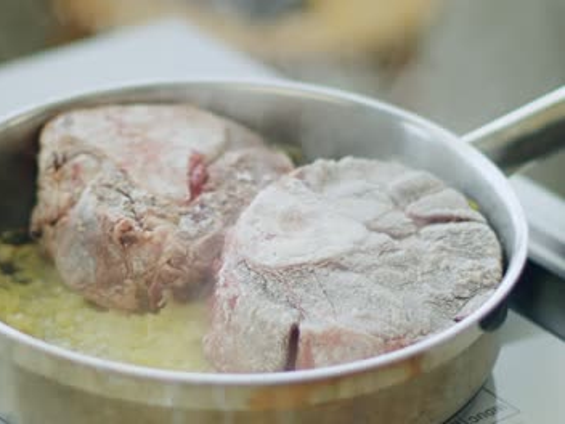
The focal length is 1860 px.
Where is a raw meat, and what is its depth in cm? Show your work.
Location: (345, 267)
Endpoints: (214, 312), (483, 222)
Span in the image = √((483 − 214)² + (312 − 222)²) = 284 px
Real span ≈ 10.8 cm
Depth = focal length × real span / span in the image = 1860 × 10.8 / 284 = 70.7 cm
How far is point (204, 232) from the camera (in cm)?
75.5
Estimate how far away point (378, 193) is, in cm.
76.0
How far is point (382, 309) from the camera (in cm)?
68.8
